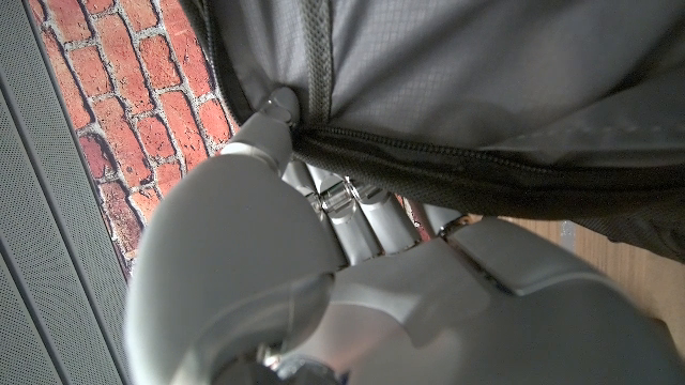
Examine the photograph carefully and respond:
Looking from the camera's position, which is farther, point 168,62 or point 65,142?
point 65,142

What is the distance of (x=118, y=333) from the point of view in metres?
1.197

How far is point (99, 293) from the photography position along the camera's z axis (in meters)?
1.160

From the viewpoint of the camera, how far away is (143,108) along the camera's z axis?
51.7cm

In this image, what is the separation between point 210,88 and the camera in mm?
513

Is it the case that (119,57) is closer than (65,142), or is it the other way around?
(119,57)

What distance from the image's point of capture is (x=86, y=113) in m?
0.511

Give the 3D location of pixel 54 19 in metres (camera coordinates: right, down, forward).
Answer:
(-0.569, -0.330, 0.479)

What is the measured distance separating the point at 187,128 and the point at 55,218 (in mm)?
1129

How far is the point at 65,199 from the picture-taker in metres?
1.104

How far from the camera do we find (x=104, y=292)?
1166mm

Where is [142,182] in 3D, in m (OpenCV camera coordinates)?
(-0.446, -0.034, 0.547)

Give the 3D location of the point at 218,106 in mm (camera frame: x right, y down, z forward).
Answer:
(-259, -185, 521)

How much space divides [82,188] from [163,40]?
3.478 ft

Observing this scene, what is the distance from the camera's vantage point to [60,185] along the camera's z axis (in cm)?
109.4

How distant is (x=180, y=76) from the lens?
19.99 inches

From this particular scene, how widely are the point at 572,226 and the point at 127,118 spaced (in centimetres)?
79.7

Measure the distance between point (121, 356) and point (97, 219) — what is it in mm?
649

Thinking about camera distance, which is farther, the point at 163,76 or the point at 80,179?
the point at 80,179

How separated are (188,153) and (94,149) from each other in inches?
7.80

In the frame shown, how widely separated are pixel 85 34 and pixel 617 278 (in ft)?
3.022
